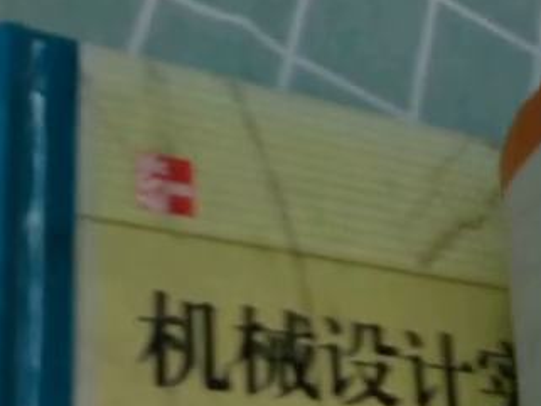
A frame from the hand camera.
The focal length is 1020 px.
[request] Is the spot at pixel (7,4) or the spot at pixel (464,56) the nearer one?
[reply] The spot at pixel (7,4).
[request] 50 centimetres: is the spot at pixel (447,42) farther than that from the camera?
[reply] No.
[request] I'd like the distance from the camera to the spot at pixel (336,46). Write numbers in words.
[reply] Thirty centimetres.
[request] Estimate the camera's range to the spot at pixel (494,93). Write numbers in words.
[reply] Thirty-three centimetres.
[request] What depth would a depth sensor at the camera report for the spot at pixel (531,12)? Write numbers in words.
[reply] Thirty-five centimetres.
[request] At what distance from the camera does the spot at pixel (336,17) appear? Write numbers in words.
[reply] Thirty centimetres.
